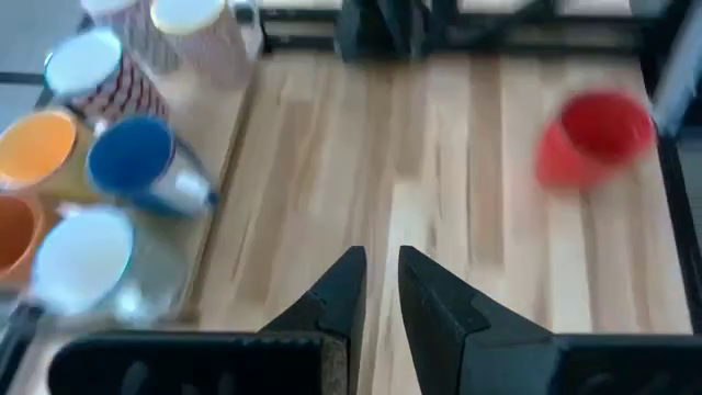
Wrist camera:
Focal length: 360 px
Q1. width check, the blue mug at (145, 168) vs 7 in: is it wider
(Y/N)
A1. N

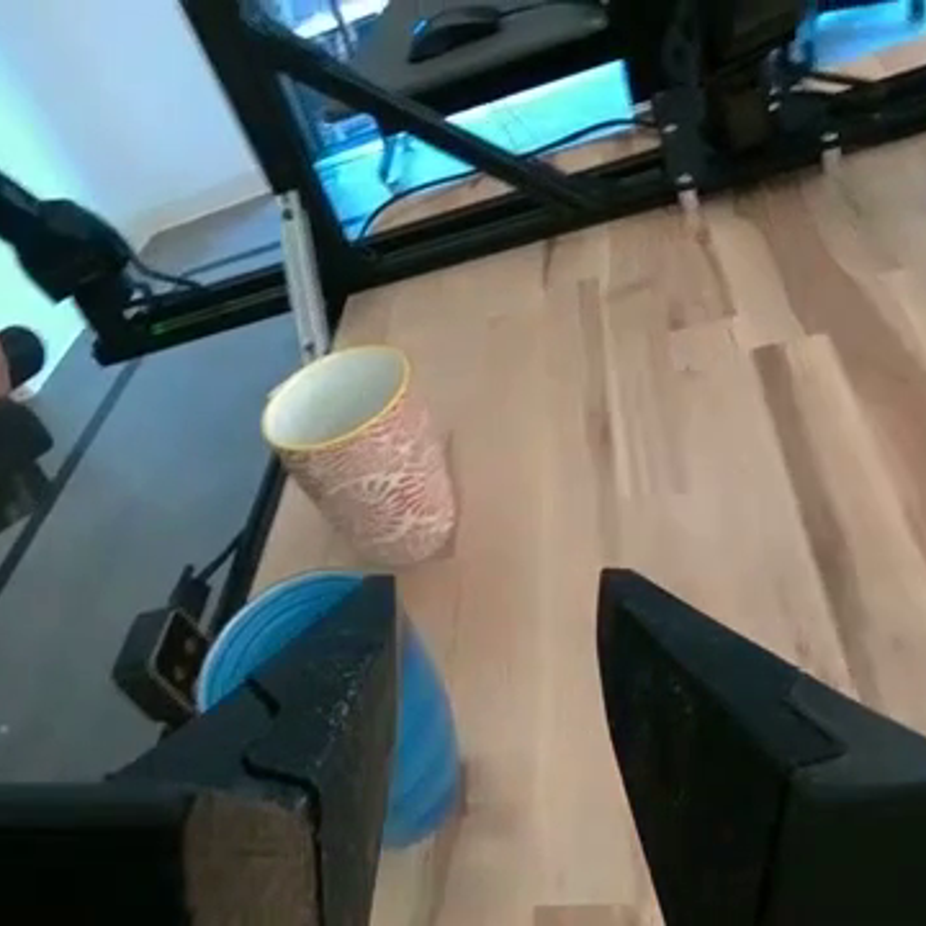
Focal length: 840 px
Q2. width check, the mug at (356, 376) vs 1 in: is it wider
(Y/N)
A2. Y

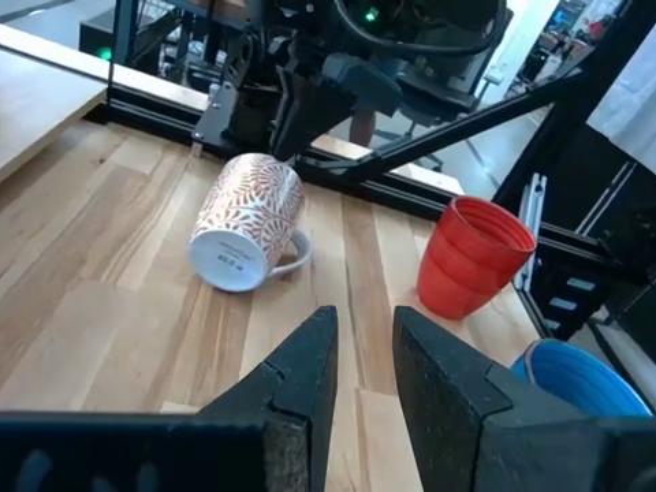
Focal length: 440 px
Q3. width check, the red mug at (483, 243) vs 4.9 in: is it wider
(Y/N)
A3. N

